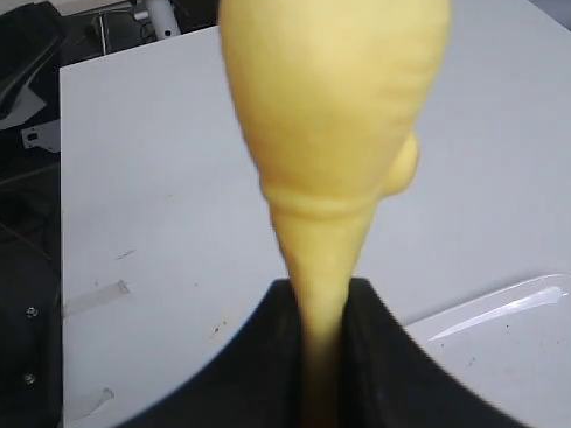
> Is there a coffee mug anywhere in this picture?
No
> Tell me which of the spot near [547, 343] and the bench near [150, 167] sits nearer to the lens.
the spot near [547, 343]
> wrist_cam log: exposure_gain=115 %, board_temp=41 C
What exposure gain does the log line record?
The log records an exposure gain of 115 %.
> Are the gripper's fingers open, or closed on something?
Closed on something
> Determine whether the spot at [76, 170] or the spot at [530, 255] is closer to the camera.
the spot at [530, 255]
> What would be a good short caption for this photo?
Smooth yellow object above a pale tabletop
